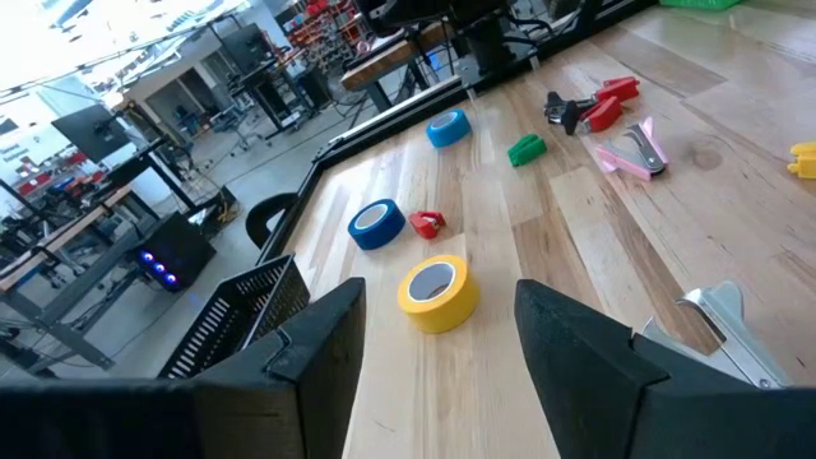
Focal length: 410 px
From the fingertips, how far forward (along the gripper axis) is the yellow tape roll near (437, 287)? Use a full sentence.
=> The approach-axis offset between the TCP and the yellow tape roll near (437, 287) is 19.1 cm.
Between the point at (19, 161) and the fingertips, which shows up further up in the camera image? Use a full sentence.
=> In the camera image, the point at (19, 161) appears further up.
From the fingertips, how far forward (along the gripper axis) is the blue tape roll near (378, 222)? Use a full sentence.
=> The approach-axis offset between the TCP and the blue tape roll near (378, 222) is 32.8 cm.
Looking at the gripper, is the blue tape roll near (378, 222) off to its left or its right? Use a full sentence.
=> With respect to the fingers, the blue tape roll near (378, 222) is located on the left.
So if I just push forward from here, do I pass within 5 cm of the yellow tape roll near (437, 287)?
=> Nope.
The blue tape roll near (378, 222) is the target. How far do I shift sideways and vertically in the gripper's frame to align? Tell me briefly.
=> Move 4.7 cm to the left and 8.6 cm down.
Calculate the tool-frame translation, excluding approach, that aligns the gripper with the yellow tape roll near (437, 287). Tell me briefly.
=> Go 1.0 cm to the right and 9.3 cm down.
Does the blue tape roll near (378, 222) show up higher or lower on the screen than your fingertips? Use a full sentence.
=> The blue tape roll near (378, 222) is higher in the image.
